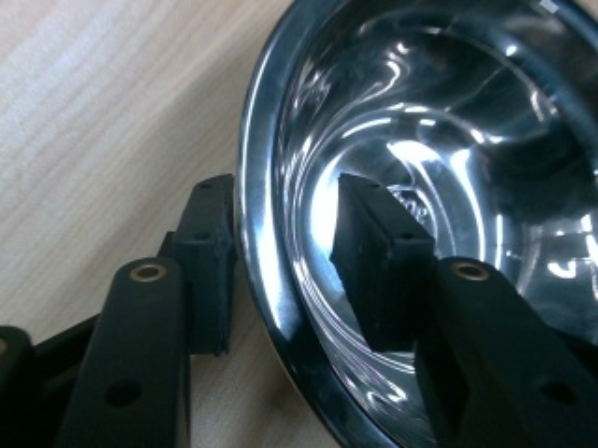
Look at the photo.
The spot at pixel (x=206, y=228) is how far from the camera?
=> 7.8cm.
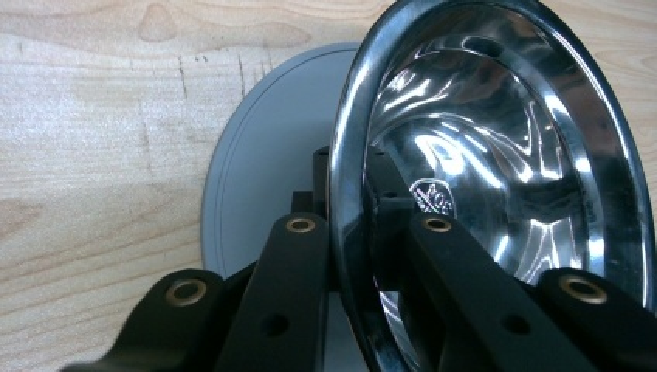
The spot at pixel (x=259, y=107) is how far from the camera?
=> 12.3cm.
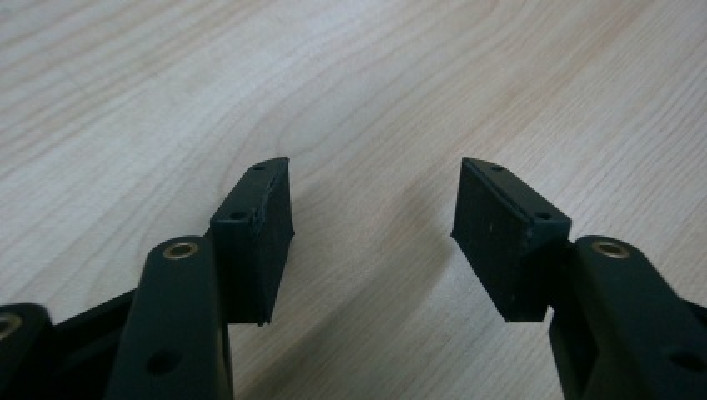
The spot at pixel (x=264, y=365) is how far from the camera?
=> 10.0cm.
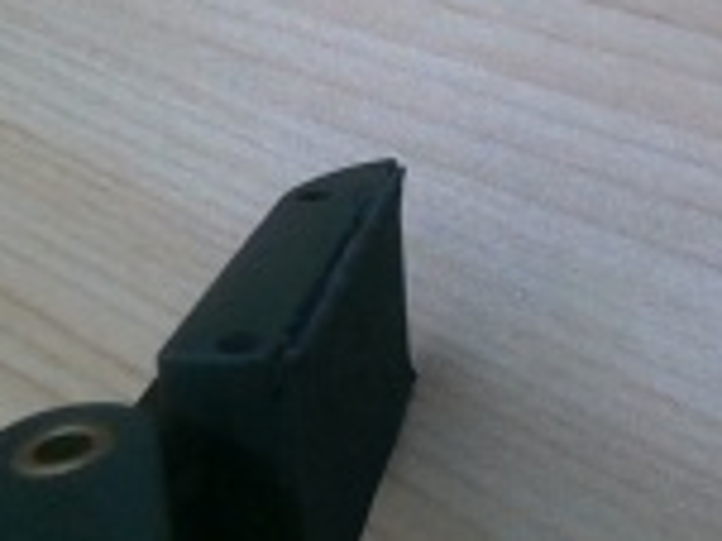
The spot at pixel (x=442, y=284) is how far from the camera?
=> 11.5cm.
